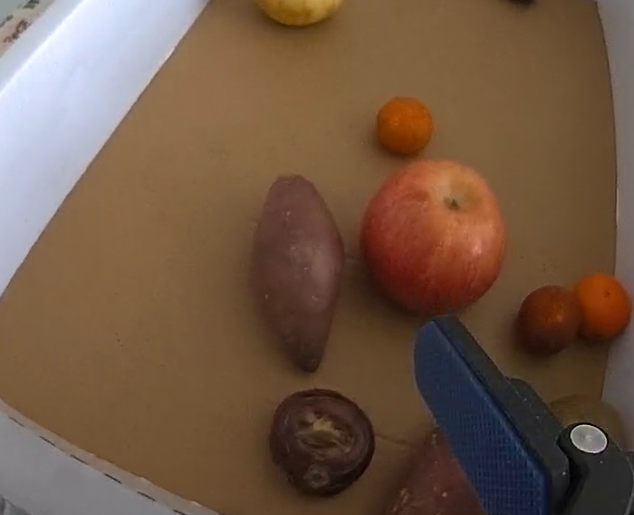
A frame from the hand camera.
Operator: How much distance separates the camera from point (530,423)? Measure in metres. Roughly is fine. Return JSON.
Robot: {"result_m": 0.08}
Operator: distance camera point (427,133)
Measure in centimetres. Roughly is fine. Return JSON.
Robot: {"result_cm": 29}
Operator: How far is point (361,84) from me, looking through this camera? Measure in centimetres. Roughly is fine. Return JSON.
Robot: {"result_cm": 32}
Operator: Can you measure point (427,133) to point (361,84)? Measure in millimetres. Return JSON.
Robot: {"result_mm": 58}
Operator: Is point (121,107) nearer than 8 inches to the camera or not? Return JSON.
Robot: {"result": false}
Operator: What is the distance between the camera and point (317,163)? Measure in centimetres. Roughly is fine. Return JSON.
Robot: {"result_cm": 29}
